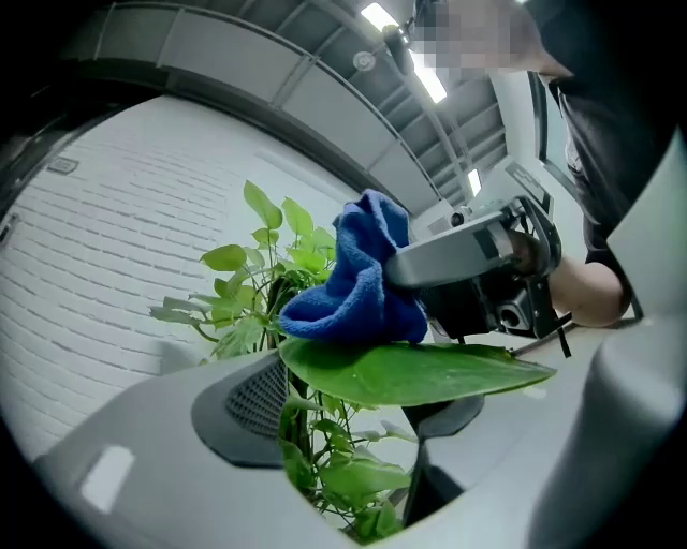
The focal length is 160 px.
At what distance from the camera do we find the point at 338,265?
107 millimetres

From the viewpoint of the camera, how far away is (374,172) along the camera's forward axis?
1841mm

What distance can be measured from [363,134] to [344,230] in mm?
1938

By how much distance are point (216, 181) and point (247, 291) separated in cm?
80.3

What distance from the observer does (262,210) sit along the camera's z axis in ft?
1.33

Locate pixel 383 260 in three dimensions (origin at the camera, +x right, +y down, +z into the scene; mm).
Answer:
(29, -9, 112)

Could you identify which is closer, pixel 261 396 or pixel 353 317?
pixel 261 396

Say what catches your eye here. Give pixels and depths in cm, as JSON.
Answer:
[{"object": "cloth", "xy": [360, 288], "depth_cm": 8.7}]

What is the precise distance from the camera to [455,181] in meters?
2.40

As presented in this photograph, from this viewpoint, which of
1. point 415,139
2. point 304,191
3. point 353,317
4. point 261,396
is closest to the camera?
point 261,396

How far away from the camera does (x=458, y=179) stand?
229.8 centimetres

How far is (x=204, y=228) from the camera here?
613 millimetres

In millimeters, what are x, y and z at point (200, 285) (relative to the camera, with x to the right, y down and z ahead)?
(-563, 54, 518)

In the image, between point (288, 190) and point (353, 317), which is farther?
point (288, 190)

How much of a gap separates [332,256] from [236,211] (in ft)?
2.28

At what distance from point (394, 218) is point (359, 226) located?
1.27 inches

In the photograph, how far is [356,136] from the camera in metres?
1.42

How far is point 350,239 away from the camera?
107 mm
